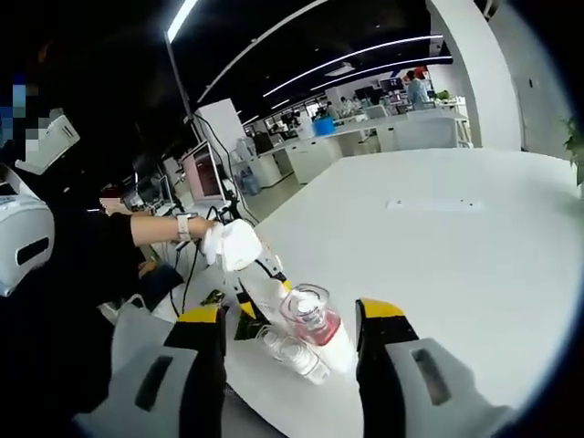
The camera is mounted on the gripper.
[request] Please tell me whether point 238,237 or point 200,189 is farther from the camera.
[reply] Point 200,189.
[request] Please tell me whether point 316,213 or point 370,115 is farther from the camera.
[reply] Point 370,115.
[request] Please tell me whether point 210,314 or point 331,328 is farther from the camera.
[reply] Point 331,328.
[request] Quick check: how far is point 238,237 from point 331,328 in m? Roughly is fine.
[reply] 0.17 meters.
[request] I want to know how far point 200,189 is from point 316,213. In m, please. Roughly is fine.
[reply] 0.50 meters.
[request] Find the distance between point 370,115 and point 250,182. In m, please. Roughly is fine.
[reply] 2.60 meters.
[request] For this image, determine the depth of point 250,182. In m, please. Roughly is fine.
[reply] 3.70 meters.
